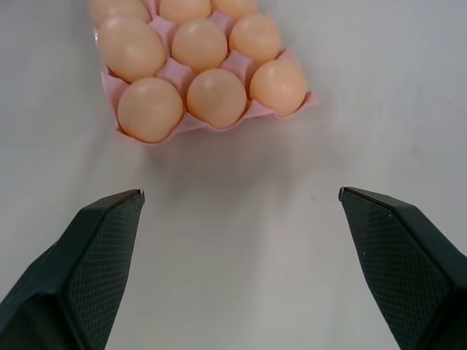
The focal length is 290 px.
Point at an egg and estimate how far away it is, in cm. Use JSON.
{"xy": [216, 98], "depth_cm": 16.7}
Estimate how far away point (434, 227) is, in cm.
6.7
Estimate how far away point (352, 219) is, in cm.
9.6
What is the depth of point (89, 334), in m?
0.062
